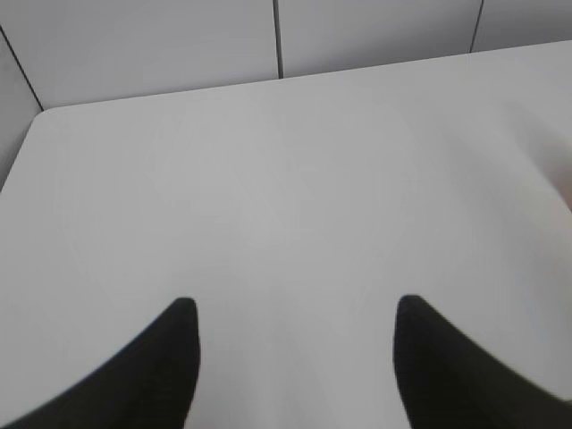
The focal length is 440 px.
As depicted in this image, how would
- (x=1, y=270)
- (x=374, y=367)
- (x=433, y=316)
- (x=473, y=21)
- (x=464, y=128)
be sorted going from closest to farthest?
1. (x=433, y=316)
2. (x=374, y=367)
3. (x=1, y=270)
4. (x=464, y=128)
5. (x=473, y=21)

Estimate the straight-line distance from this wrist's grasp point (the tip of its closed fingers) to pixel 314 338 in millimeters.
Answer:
278

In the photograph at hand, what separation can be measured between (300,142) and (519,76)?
36.1 centimetres

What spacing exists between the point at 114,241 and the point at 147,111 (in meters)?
0.259

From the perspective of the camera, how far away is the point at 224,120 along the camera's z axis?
2.084ft

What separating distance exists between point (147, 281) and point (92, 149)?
0.833 ft

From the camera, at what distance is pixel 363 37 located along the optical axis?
72.3cm

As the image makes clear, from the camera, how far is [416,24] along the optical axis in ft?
2.396

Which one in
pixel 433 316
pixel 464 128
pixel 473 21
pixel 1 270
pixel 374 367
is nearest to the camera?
pixel 433 316

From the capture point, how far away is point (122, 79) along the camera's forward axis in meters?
0.689

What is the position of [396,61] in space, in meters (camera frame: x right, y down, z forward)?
(0.191, -0.240, 0.764)

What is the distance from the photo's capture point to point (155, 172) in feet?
1.829

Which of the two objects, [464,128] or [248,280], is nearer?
[248,280]

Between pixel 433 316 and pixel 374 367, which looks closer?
pixel 433 316

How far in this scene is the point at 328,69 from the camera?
742 mm

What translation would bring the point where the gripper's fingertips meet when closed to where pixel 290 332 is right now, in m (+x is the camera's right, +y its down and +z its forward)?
(0.002, 0.085, 0.267)

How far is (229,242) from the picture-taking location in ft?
1.532

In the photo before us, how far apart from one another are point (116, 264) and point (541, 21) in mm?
801

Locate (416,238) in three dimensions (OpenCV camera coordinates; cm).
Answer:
(13.5, 4.0, 45.7)

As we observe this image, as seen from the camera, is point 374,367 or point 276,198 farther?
point 276,198

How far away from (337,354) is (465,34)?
62.7cm

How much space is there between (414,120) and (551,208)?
0.208 metres

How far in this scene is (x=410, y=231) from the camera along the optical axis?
46.4 cm

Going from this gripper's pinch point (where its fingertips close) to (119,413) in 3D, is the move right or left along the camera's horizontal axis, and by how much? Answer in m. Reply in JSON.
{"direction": "left", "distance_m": 0.028}

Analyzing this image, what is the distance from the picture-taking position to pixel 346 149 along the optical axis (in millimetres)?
568

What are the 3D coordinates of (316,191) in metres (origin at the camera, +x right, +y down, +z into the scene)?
(0.036, -0.010, 0.516)

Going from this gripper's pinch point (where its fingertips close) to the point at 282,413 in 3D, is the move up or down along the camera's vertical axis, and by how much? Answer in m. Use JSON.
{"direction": "down", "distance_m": 0.132}
